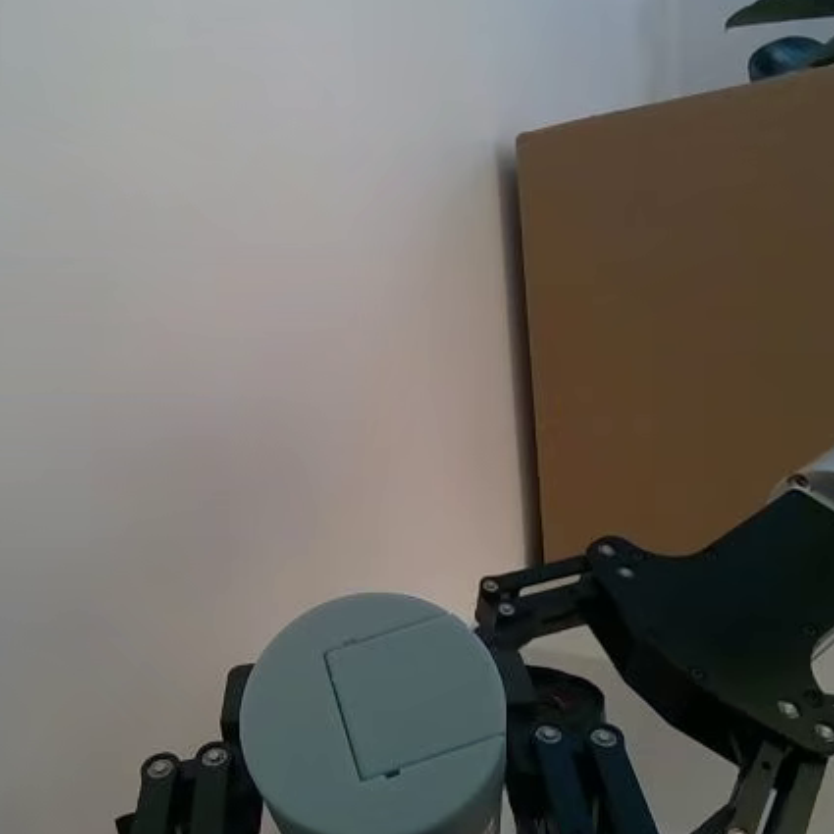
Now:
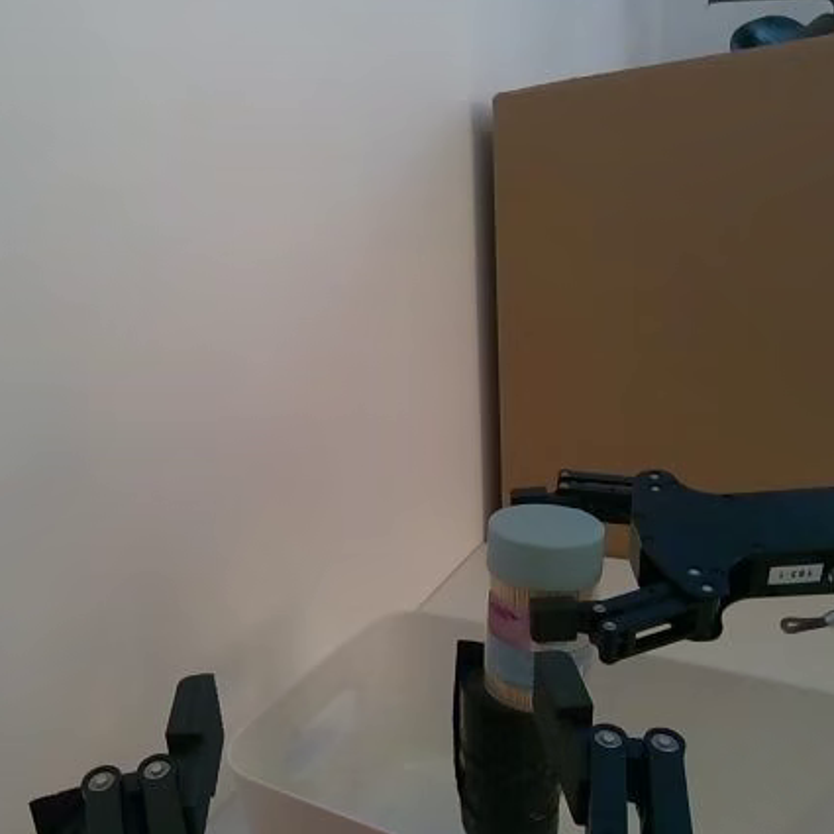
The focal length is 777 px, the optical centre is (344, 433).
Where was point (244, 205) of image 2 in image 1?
[285, 256]
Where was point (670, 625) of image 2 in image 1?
moved
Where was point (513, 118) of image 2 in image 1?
[538, 157]
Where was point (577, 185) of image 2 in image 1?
[602, 217]
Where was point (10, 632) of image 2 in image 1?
[86, 663]
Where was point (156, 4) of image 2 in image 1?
[201, 80]
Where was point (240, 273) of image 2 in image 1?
[284, 320]
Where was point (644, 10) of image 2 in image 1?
[662, 38]
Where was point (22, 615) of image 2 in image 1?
[96, 646]
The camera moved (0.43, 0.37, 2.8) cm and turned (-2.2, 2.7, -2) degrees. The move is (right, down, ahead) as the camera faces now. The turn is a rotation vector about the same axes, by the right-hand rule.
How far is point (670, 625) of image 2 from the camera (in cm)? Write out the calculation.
Same point in image 1: it moved, so can't triangulate
Estimated depth ≈ 30.6 cm
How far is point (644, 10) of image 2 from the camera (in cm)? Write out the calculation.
Same point in image 1: (662, 38)
Lens distortion: small
Without the rotation = (662, 38) rotated by (2.2, -2.7, 2) degrees = (640, 18)
Shift in y = 18 − 10 = 8 px, too small to triangulate
Estimated depth ≈ 153.7 cm
